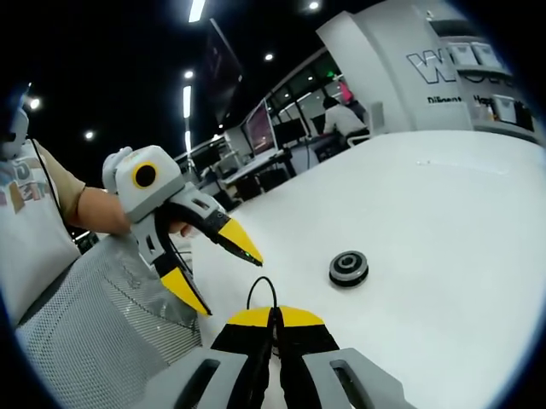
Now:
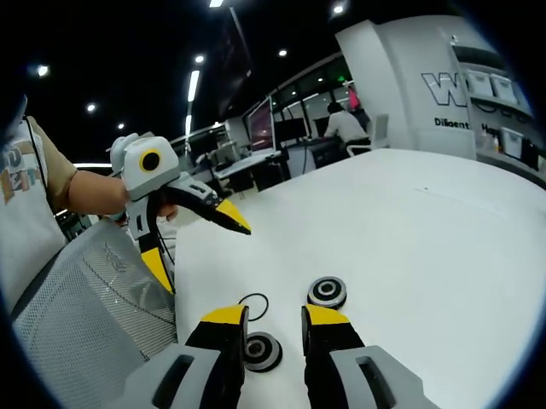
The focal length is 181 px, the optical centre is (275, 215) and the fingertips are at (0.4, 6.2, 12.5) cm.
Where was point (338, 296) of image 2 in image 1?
[359, 268]
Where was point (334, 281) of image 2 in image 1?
[354, 254]
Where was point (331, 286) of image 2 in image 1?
[351, 259]
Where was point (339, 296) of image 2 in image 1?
[360, 268]
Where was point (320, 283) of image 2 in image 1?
[340, 258]
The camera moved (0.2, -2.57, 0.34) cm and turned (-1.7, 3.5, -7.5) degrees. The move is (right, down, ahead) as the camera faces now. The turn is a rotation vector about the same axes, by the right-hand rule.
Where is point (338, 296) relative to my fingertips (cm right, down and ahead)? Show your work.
Match in image 1: (359, 268)
Lens distortion: too large to triangulate
Estimated depth ~ 16.3 cm
Right of the camera ~ 6.4 cm
Down from the camera ~ 8.3 cm
From the fingertips = (right, down, depth) - fingertips = (6.4, 8.3, 16.3) - (0.4, 6.2, 12.5) = (6.0, 2.1, 3.8) cm
If I closed now, would that point be between the fingertips? no
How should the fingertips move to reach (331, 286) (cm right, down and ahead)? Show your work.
Match in image 1: (351, 259)
Lens distortion: too large to triangulate
Estimated depth ~ 17.7 cm
Right of the camera ~ 6.0 cm
Down from the camera ~ 7.6 cm
From the fingertips = (right, down, depth) - fingertips = (6.0, 7.6, 17.7) - (0.4, 6.2, 12.5) = (5.6, 1.4, 5.2) cm
If I closed now, would that point be between the fingertips? no
